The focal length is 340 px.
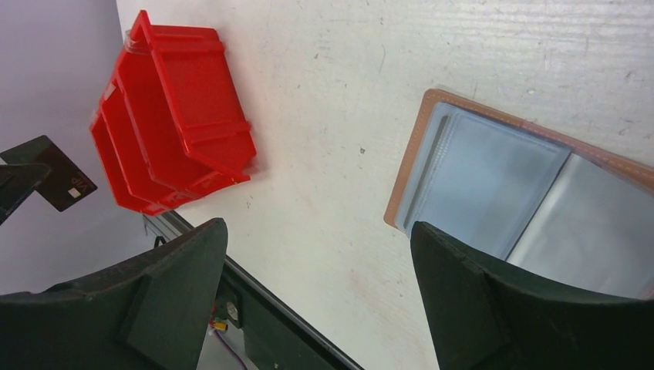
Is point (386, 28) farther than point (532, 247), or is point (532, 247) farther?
point (386, 28)

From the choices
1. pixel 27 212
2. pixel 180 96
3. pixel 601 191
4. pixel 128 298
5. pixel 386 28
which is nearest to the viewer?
pixel 128 298

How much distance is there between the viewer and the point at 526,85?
17.5cm

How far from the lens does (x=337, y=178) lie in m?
0.293

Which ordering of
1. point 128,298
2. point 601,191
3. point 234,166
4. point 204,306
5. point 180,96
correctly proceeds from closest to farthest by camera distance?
point 128,298, point 204,306, point 601,191, point 180,96, point 234,166

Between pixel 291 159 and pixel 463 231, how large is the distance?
0.589 ft

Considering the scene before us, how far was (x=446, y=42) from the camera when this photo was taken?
198mm

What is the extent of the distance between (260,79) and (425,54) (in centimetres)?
17.8

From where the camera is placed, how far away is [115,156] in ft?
1.917

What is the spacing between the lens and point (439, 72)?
0.675ft

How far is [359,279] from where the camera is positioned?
30.6cm

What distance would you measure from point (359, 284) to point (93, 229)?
62.5 centimetres

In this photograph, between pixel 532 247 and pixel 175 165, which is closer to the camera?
pixel 532 247

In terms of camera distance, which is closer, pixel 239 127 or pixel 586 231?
pixel 586 231

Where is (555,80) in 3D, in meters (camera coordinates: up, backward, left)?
(0.052, -0.166, -0.116)

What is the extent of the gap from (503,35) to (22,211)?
0.759 m

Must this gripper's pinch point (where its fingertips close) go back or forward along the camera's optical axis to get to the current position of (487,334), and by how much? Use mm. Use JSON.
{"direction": "back", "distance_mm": 69}

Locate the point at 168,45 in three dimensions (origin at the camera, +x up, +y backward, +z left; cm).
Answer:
(13.2, -31.5, 14.8)

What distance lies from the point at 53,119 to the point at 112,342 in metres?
0.676

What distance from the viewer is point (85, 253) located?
678mm

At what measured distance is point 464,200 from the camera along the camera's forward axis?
20.0cm

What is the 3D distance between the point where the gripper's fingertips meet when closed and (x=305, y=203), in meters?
0.184

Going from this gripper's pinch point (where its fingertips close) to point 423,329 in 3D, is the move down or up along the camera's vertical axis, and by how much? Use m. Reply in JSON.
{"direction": "down", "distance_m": 0.099}

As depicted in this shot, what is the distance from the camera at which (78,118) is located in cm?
59.6

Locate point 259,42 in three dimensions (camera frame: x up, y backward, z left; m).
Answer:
(0.136, -0.318, 0.062)

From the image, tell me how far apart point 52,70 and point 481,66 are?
66.3 cm

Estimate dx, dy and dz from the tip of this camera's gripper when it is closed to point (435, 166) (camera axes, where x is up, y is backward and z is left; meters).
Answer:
(0.029, -0.060, -0.073)
